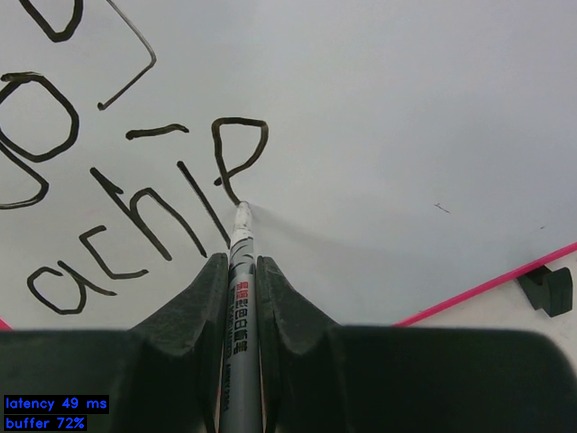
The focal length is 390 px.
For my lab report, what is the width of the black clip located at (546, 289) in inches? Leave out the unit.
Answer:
1.1
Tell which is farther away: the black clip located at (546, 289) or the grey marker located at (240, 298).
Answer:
black clip
